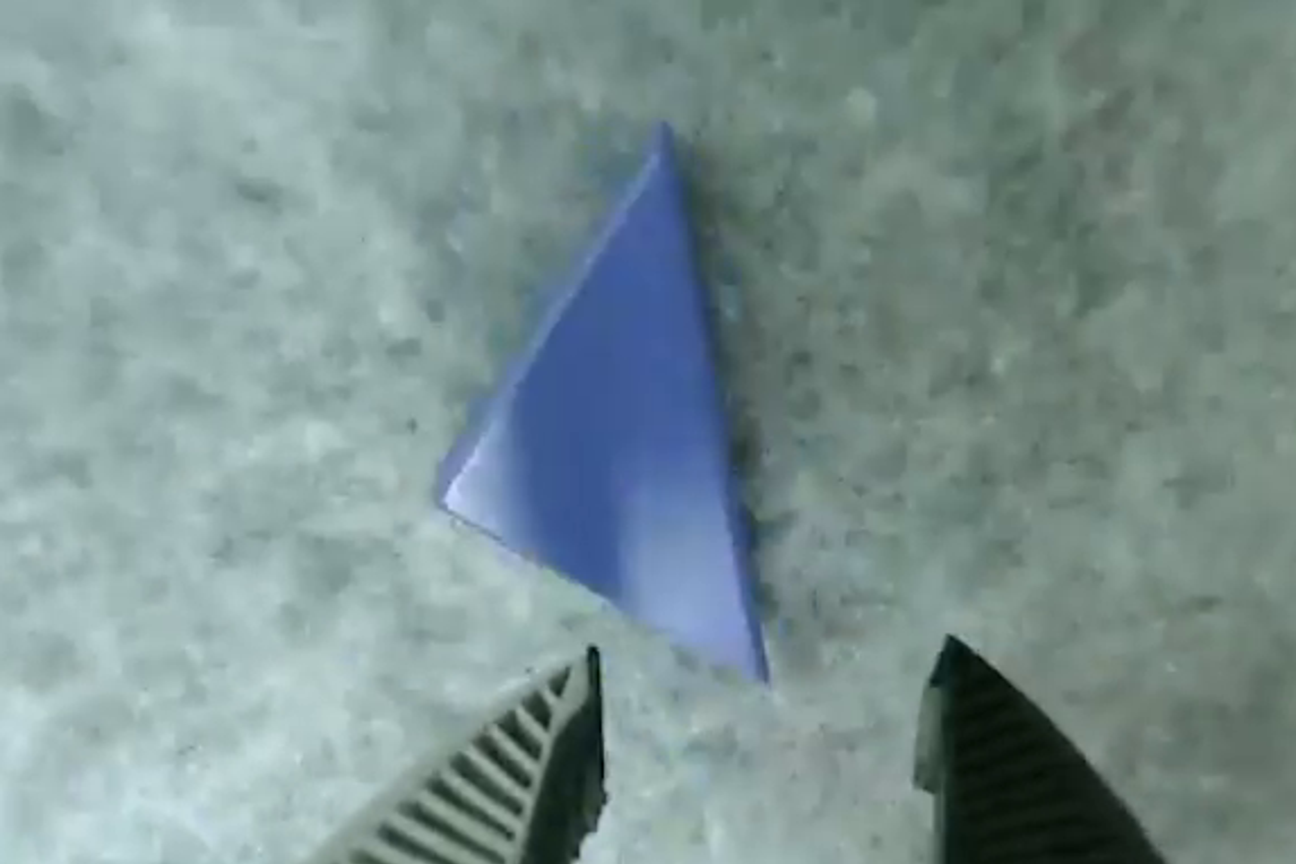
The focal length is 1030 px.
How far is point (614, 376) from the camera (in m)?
0.105
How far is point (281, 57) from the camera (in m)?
0.092
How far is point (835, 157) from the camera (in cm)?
9.8
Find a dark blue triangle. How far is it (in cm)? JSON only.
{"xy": [591, 464], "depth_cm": 11.1}
